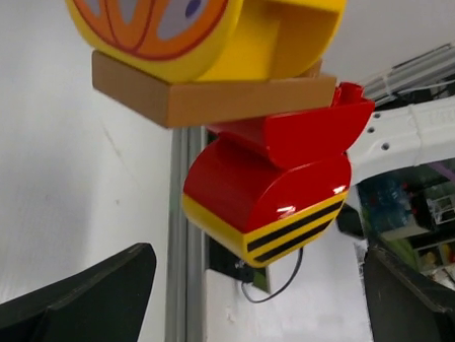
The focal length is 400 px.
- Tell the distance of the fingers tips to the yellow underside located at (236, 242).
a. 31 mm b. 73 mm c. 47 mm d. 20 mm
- d. 20 mm
